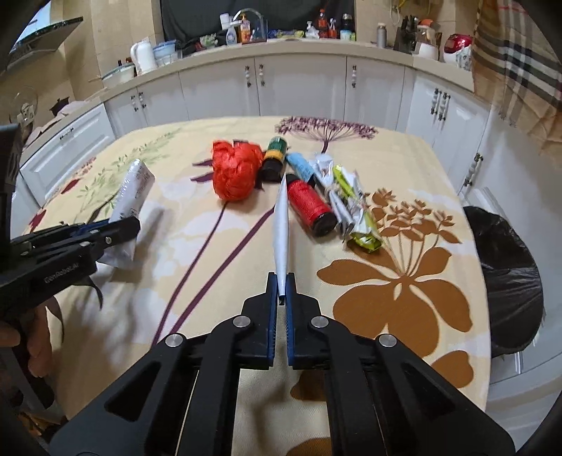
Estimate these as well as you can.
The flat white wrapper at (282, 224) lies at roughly 6 in from the camera.
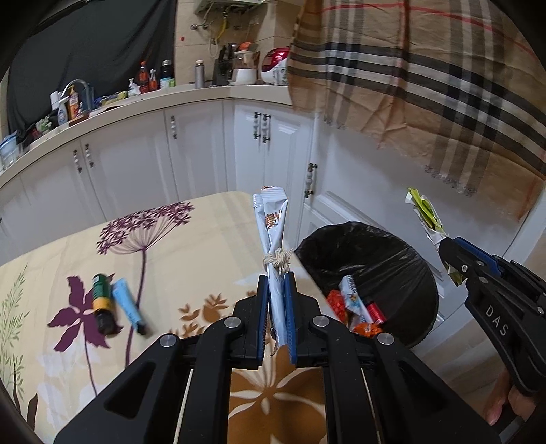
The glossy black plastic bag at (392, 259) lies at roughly 15 in from the camera.
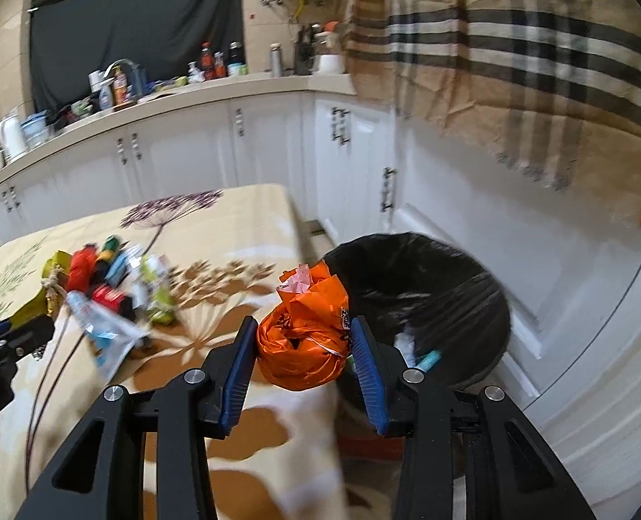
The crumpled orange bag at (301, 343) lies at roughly 4 in from the camera.
